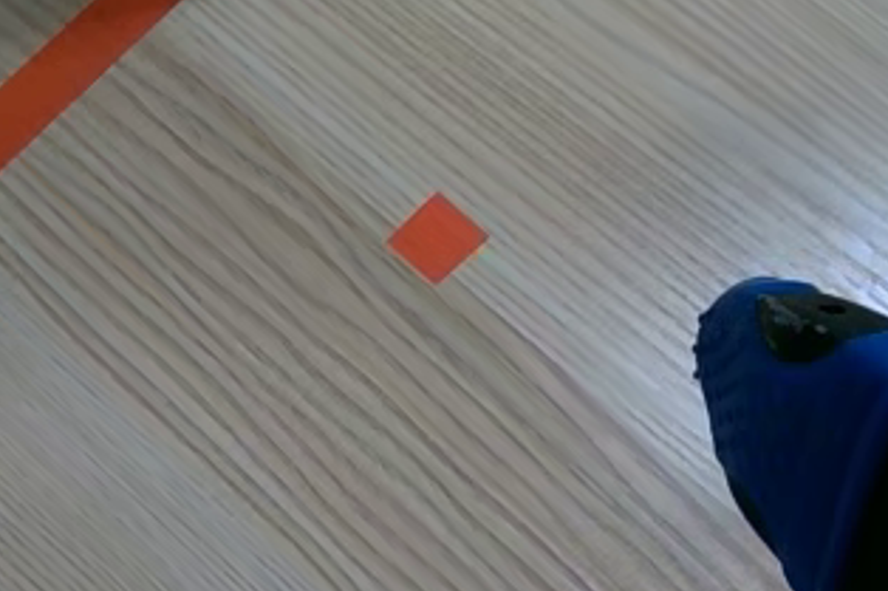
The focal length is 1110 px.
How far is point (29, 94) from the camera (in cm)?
31.9
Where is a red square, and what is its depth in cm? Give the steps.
Position in the image: (434, 238)
Edge pixels: (412, 264), (462, 214)
Span in the image = sqrt((462 - 412)^2 + (264 - 214)^2) = 71 px
True span: about 1.9 cm
Depth = focal length * true span / span in the image = 1110 * 1.9 / 71 = 29.7 cm
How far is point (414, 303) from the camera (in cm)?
29.5
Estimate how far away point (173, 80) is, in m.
0.318
